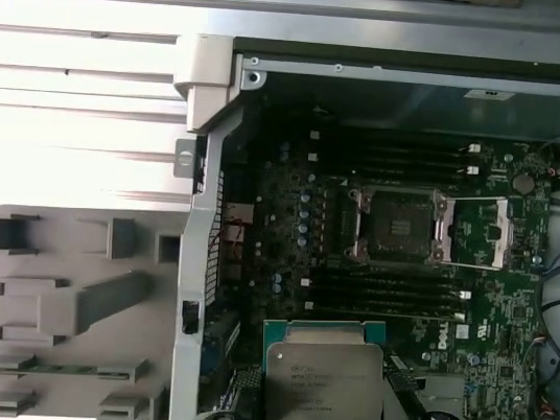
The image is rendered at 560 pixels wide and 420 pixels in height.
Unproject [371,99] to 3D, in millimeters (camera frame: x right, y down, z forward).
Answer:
(72, -86, 325)

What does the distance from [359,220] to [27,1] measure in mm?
404

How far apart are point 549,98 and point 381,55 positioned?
0.126 m

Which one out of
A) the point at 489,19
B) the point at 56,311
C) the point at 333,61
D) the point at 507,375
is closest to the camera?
the point at 333,61

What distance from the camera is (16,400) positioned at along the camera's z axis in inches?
15.48

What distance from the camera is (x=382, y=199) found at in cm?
39.4

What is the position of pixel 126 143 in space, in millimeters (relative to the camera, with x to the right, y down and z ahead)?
(-155, -67, 429)

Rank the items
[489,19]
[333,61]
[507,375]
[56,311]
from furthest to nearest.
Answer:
[489,19] → [507,375] → [56,311] → [333,61]

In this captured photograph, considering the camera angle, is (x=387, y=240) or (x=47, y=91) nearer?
(x=387, y=240)

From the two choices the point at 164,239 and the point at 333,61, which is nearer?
the point at 333,61

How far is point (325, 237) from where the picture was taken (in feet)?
1.284

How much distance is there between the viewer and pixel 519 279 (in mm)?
386

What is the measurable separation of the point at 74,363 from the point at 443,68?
16.60 inches

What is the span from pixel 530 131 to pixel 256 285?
28.7 cm

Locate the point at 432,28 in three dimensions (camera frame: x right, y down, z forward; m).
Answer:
(0.157, -0.187, 0.425)

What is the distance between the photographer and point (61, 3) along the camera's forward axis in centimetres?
43.9

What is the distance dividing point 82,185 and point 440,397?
411mm

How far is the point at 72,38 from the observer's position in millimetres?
436

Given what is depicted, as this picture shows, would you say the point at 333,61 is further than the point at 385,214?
No

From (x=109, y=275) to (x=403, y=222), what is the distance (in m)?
0.295

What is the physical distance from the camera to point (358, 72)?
25.1cm

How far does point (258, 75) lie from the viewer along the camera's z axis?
0.836 feet

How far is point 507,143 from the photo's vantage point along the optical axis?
0.393 meters
